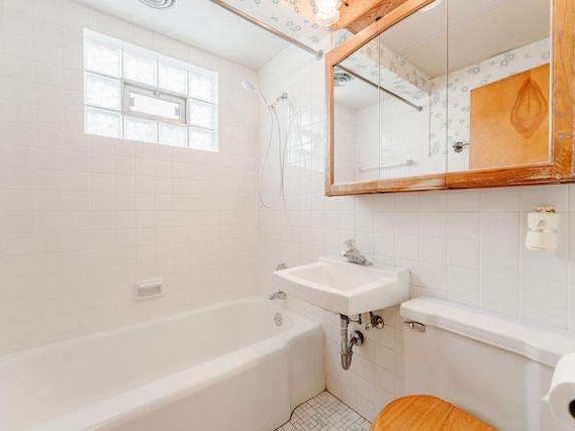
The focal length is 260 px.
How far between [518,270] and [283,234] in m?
1.36

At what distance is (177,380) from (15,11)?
2.01 meters

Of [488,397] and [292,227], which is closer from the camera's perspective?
[488,397]

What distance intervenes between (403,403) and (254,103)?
2197 millimetres

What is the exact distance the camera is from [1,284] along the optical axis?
133cm

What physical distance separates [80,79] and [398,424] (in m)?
2.26

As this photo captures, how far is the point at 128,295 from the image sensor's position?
66.3 inches

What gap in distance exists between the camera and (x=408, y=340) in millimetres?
1036

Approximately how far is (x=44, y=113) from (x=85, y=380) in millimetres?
1484

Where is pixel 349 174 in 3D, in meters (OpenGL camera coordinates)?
(0.34, 0.23, -1.43)

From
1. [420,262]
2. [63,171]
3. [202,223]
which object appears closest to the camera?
[420,262]

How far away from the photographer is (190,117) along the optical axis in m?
2.00

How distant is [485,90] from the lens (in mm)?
940

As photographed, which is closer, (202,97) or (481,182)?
(481,182)

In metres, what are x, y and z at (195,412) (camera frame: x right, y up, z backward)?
(-0.39, -0.83, -1.10)

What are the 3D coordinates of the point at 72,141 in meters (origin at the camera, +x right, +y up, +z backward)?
(-1.23, 0.42, -1.49)

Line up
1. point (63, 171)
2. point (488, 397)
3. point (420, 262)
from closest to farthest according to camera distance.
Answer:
point (488, 397) < point (420, 262) < point (63, 171)

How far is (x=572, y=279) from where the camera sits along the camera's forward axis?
81cm

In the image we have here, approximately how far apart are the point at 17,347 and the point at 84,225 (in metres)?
0.69

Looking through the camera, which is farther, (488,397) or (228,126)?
(228,126)

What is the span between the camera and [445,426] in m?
0.84

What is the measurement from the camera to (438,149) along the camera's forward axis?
1.06 meters

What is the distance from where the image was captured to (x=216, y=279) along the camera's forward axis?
2041mm
